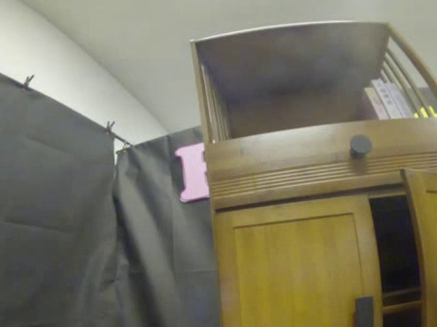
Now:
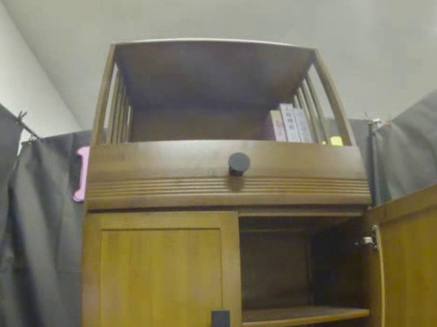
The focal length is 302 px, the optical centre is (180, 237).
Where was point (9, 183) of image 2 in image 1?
[113, 192]
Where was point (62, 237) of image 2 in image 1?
[176, 240]
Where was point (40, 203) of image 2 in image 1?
[147, 208]
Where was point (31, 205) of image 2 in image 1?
[141, 212]
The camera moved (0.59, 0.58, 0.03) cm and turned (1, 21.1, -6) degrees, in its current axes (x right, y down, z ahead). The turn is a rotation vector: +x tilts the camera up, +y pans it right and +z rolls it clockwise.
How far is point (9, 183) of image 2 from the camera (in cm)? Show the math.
In image 1: (113, 192)
Lens distortion: too large to triangulate
Depth ≈ 100.6 cm
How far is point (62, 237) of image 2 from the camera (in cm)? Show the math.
In image 1: (176, 240)
Lens distortion: too large to triangulate
Depth ≈ 99.1 cm
